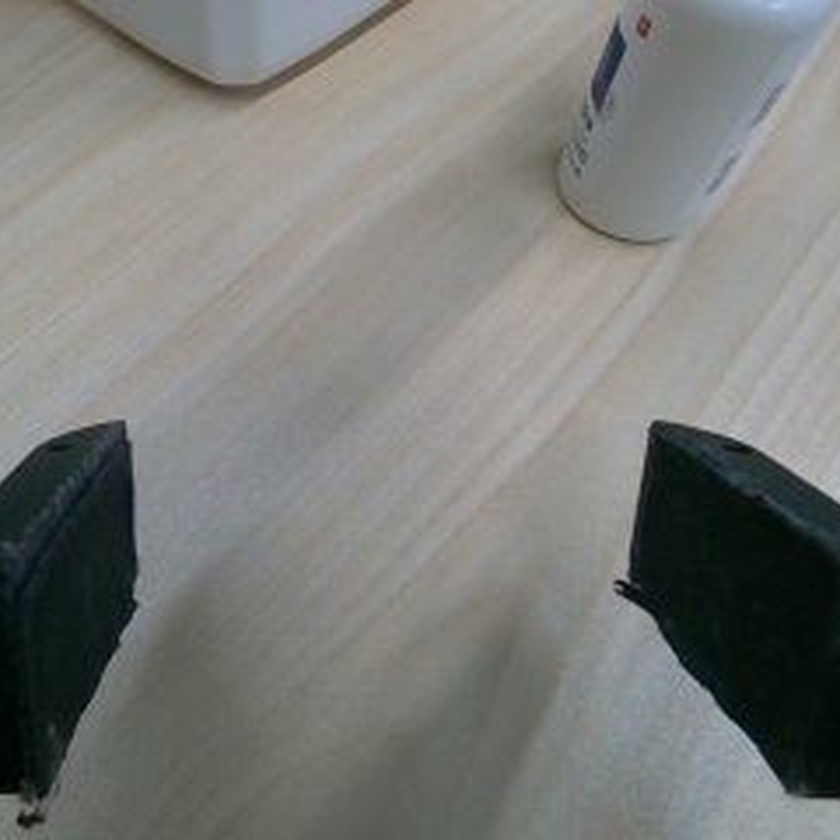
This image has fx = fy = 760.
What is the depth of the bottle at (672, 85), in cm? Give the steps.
Actual span: about 3.1 cm
Edge pixels: (605, 42), (753, 136)
Span in pixels = sqrt((753 - 605)^2 + (136 - 42)^2) = 175 px
Depth = focal length * actual span / span in pixels = 760 * 3.1 / 175 = 13.5 cm
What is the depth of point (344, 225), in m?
0.16
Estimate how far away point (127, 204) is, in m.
0.16
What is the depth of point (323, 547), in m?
0.12
